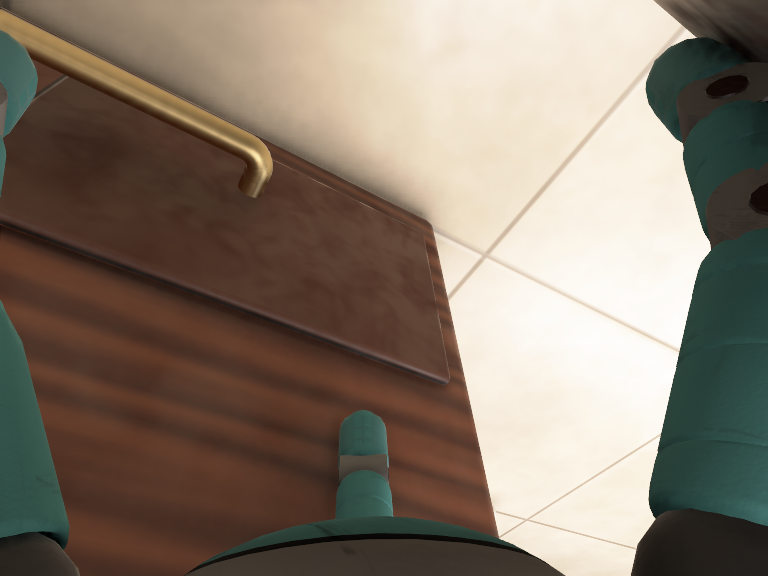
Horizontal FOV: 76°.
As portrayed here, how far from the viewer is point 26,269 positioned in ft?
0.717

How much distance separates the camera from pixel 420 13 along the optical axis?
14.72 inches

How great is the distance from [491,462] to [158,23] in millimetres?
720

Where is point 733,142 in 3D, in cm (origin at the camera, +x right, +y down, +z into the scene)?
(6.8, -2.8, 9.6)

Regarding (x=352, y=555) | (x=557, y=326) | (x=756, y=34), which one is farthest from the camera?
(x=557, y=326)

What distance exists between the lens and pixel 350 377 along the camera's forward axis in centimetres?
27.7

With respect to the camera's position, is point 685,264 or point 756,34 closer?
point 756,34

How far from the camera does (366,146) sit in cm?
44.0

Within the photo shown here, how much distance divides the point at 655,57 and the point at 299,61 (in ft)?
0.946

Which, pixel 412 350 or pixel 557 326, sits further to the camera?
pixel 557 326

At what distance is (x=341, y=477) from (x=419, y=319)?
6.19 inches

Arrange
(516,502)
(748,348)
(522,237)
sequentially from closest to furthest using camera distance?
(748,348)
(522,237)
(516,502)

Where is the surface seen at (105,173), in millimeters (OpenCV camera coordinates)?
(-156, -64, 276)

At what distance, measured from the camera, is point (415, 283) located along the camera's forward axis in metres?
0.370

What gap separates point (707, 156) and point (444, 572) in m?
0.105

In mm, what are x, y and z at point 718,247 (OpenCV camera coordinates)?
(57, -7, 84)

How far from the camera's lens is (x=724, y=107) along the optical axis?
0.342ft

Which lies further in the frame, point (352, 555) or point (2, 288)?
point (2, 288)

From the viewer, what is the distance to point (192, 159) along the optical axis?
33.0cm

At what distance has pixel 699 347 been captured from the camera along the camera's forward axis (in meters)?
0.074

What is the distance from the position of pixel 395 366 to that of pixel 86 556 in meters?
0.179

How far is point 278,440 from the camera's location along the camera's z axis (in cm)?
22.5

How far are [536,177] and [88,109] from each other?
1.198ft
